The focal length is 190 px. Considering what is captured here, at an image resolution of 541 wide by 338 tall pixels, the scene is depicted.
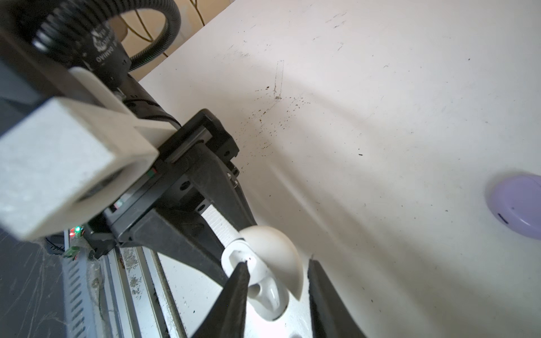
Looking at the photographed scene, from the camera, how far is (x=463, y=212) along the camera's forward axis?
173 millimetres

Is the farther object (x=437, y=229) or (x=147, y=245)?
(x=437, y=229)

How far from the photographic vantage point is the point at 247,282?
0.308ft

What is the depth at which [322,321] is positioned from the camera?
7.2 centimetres

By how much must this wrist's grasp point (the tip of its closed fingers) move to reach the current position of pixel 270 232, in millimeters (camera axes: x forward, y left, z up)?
(13, 3, 15)

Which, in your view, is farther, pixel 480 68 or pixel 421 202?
pixel 480 68

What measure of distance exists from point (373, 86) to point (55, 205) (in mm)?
304

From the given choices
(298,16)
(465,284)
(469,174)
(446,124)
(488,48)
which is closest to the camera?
(465,284)

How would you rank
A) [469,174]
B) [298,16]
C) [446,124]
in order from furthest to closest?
1. [298,16]
2. [446,124]
3. [469,174]

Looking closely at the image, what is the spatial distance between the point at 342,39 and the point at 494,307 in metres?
0.34

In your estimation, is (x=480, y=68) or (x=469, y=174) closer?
(x=469, y=174)

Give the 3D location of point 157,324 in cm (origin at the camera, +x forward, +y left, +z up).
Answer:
(20.8, 12.9, -16.3)

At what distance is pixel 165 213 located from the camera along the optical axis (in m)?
0.12

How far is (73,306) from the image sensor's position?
0.804 ft

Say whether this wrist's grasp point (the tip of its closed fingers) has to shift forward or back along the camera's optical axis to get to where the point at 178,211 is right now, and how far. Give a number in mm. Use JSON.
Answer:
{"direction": "forward", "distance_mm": 39}

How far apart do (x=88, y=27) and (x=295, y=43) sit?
13.15 inches

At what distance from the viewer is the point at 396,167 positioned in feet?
0.68

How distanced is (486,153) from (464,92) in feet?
0.25

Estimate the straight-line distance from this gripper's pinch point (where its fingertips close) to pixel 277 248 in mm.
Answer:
12

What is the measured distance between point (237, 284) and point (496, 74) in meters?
0.34

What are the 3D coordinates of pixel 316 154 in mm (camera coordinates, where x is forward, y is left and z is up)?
(239, -53, 13)

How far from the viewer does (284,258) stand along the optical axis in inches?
4.05

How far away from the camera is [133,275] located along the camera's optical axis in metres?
0.24

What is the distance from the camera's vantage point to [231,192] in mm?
119

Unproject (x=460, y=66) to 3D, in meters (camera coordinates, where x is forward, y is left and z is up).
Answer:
(0.234, -0.230, 0.114)

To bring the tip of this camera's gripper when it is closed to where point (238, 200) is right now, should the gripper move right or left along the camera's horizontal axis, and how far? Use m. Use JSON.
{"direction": "left", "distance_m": 0.023}

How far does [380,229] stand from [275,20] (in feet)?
1.34
